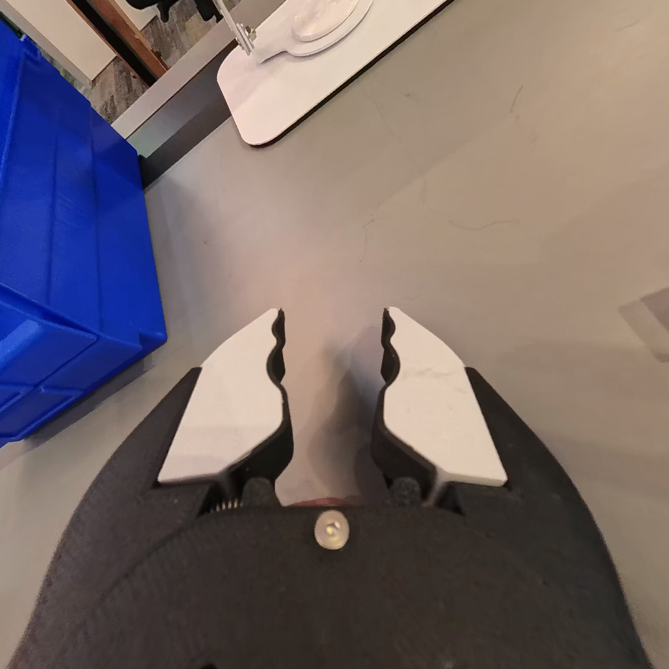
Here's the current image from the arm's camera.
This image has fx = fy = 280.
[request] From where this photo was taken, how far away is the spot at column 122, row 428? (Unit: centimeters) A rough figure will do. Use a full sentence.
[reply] In camera coordinates, the spot at column 122, row 428 has a depth of 21 cm.
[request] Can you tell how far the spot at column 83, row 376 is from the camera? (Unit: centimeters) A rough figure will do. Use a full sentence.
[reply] In camera coordinates, the spot at column 83, row 376 has a depth of 19 cm.
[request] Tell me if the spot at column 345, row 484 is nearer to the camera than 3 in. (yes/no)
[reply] no
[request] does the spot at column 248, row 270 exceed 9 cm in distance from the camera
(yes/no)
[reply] yes
